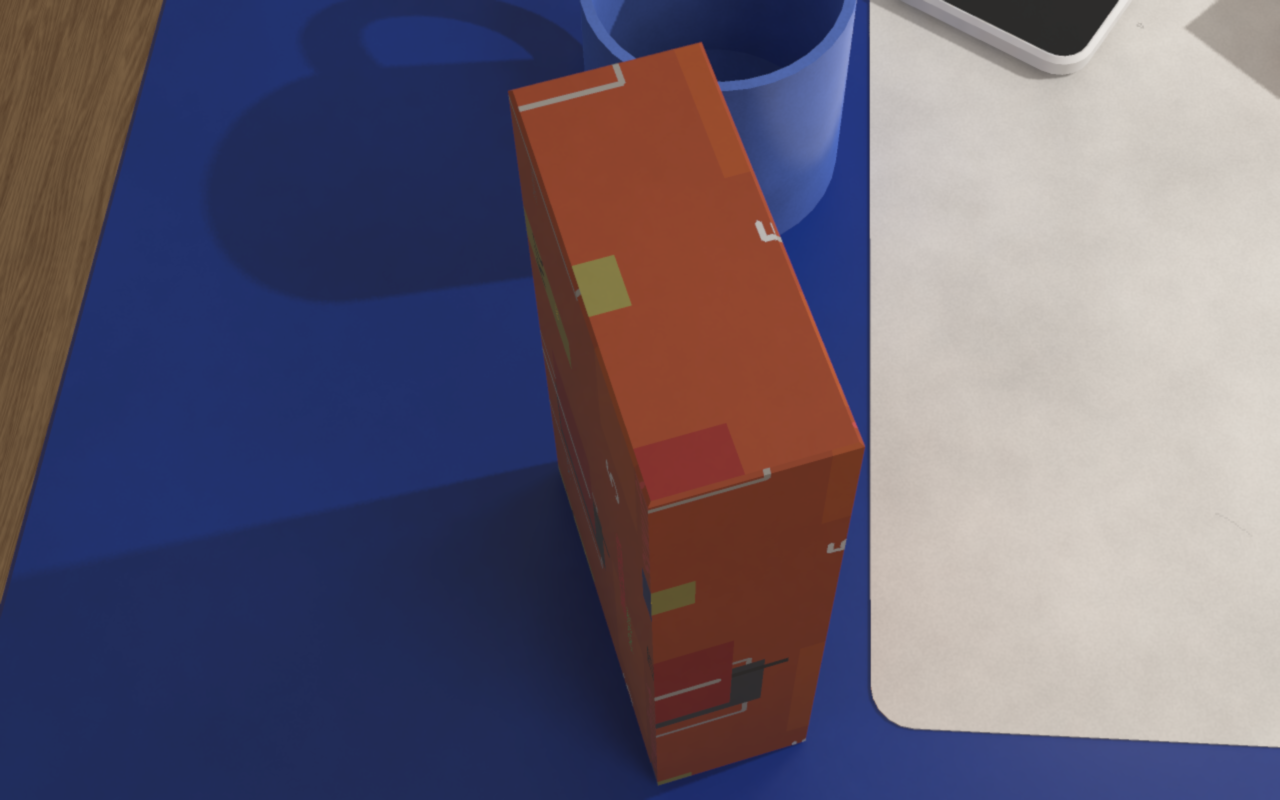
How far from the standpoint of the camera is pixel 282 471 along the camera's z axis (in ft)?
1.655

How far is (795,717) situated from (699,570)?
0.376 feet

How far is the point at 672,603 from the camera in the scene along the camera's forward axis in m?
0.353

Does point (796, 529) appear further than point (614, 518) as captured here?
No

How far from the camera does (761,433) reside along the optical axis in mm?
316

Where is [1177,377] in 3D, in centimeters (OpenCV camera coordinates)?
(15.2, -0.6, 51.2)

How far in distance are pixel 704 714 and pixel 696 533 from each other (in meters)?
0.106

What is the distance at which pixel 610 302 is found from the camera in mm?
329

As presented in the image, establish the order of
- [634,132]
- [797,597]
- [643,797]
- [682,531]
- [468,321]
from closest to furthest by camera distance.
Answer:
[682,531] → [634,132] → [797,597] → [643,797] → [468,321]

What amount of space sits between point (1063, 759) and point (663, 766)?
0.339 feet

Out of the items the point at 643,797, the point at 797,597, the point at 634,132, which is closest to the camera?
the point at 634,132

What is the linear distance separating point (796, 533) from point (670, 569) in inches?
0.98

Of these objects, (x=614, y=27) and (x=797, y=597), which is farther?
(x=614, y=27)

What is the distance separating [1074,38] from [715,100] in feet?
0.809

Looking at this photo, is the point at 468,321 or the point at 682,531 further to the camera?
the point at 468,321

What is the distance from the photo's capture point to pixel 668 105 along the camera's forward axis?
13.78 inches

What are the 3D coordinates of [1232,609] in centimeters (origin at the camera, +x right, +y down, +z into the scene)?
(15.7, 5.5, 47.9)

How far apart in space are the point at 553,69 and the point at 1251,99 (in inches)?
8.50

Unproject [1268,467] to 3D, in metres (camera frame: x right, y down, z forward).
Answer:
(0.173, 0.019, 0.498)

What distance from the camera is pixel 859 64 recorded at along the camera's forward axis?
567 mm

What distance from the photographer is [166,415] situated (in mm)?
513

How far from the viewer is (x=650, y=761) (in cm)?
46.2

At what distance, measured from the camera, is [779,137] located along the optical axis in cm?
49.3
